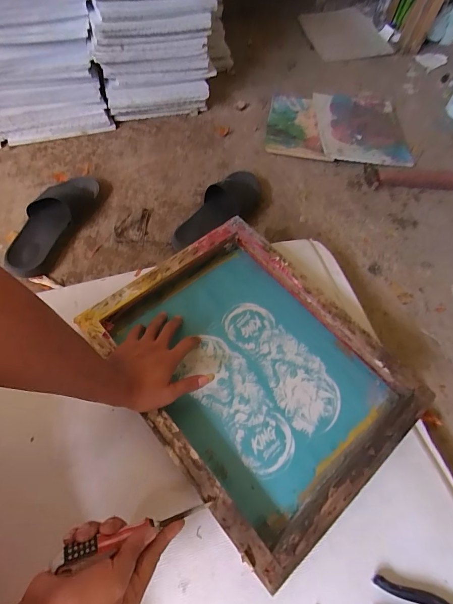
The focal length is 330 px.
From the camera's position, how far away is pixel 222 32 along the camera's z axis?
2.963 feet

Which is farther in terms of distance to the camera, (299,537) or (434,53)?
(434,53)

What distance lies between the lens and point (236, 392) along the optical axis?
0.52 metres

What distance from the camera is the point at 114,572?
32.9 cm

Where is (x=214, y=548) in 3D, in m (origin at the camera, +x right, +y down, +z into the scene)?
(-0.015, 0.320, 0.428)

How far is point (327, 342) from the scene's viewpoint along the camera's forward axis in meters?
0.57

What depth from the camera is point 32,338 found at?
26.8 cm

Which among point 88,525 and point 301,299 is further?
point 301,299

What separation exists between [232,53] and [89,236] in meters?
0.80

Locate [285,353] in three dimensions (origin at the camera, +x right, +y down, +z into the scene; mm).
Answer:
(99, 87, 556)

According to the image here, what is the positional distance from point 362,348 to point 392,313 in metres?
0.19

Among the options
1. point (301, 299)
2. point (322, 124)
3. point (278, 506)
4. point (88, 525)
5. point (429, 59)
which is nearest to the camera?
point (88, 525)

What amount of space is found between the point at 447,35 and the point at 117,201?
120.5 centimetres

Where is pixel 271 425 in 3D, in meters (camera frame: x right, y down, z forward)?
(0.069, 0.188, 0.504)

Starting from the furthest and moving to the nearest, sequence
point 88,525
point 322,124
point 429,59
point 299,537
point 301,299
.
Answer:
point 429,59
point 322,124
point 301,299
point 299,537
point 88,525

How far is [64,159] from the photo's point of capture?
83.4cm

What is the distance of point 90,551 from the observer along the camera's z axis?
0.35 metres

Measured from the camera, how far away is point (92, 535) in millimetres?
361

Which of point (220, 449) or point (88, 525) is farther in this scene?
point (220, 449)

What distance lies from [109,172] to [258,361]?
57.3 centimetres

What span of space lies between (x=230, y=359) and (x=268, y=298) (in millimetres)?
138

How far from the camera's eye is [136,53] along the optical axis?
762mm

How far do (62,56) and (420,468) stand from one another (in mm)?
1057
